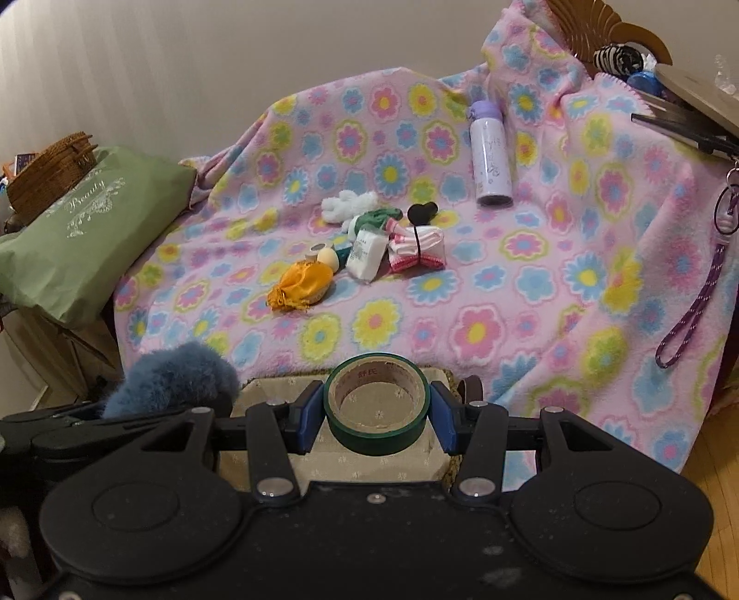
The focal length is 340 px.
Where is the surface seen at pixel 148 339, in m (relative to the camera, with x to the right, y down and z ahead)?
(-0.378, 0.056, 0.474)

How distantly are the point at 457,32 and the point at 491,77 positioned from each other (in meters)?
0.119

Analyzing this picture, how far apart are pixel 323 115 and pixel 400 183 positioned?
199mm

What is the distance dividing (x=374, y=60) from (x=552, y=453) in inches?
26.90

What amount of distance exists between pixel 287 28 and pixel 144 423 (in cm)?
71.2

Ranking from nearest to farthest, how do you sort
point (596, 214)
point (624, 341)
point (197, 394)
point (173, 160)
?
point (197, 394), point (624, 341), point (596, 214), point (173, 160)

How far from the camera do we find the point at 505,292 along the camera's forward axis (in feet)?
1.187

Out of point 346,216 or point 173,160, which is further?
point 173,160

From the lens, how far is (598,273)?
12.94 inches

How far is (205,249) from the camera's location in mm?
605

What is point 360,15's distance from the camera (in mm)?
478

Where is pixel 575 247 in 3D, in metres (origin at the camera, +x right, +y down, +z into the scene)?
(0.248, -0.074, 0.383)

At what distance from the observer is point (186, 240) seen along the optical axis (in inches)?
24.32

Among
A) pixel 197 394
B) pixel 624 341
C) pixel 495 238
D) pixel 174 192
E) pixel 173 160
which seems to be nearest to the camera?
pixel 197 394

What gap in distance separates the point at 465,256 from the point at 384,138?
284 mm

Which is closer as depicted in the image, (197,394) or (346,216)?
(197,394)

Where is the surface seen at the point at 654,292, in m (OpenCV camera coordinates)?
(0.234, -0.011, 0.224)

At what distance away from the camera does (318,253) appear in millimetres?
502

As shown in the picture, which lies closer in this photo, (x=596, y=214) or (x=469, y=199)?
(x=596, y=214)

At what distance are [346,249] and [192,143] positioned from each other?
52.0 centimetres

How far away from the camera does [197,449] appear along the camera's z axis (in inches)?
2.61

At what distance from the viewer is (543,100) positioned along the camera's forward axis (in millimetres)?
444

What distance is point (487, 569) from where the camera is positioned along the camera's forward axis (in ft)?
0.122
